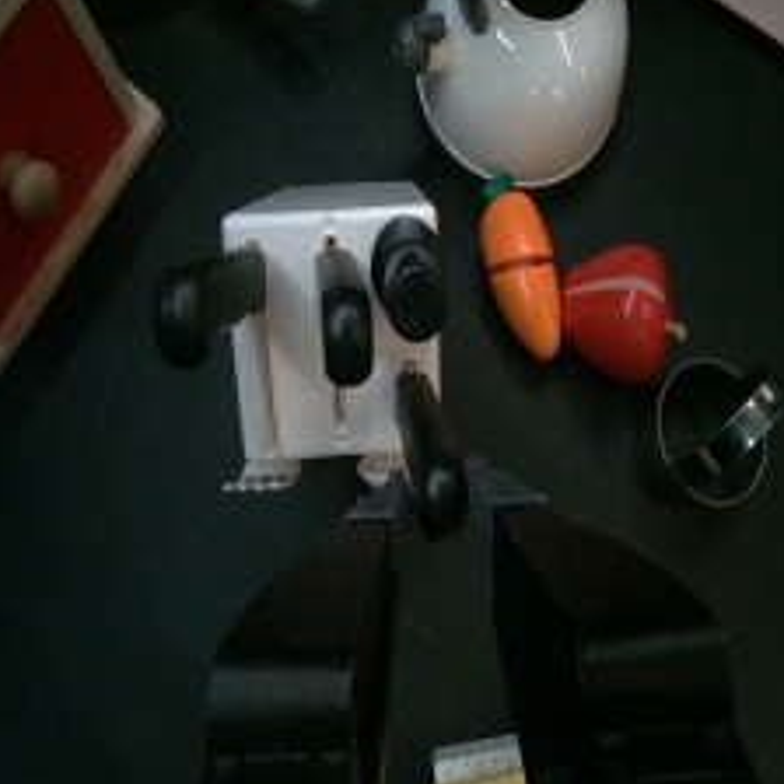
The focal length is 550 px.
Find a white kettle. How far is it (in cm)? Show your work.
Position in the image: (526, 61)
Endpoints: (414, 71), (624, 71)
Size in the image = 624 − 414 = 210 px
Real size ≈ 11.4 cm
Distance = focal length × real size / size in the image = 550 × 11.4 / 210 = 29.9 cm
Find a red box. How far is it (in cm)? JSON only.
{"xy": [57, 148], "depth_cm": 27.3}
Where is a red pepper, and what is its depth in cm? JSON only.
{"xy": [614, 306], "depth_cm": 27.3}
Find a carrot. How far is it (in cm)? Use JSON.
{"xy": [516, 264], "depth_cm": 28.7}
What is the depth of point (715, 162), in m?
0.328
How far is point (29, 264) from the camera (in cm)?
28.9
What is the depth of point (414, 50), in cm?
27.1
